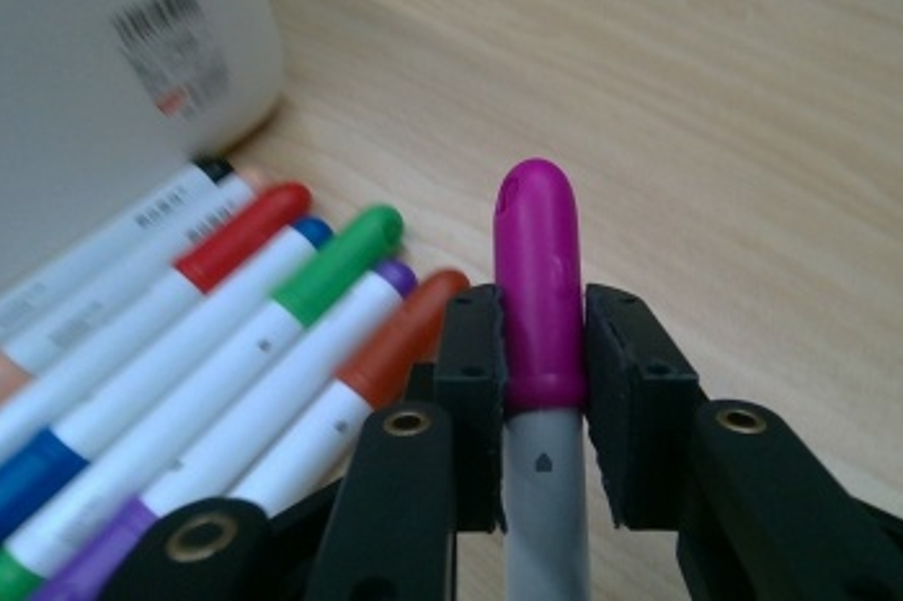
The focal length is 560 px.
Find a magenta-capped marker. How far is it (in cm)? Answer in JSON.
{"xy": [535, 207], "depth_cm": 10.8}
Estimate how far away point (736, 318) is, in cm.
17.2
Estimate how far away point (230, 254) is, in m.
0.170
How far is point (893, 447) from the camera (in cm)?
15.1
